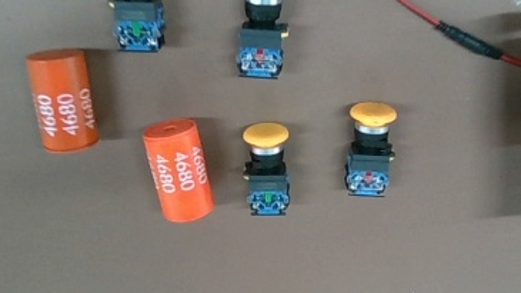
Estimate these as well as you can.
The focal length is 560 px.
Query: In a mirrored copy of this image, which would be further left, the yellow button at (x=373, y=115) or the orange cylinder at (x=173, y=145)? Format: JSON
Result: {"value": "the yellow button"}
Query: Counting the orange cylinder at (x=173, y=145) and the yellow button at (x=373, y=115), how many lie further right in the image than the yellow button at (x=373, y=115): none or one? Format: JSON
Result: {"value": "none"}
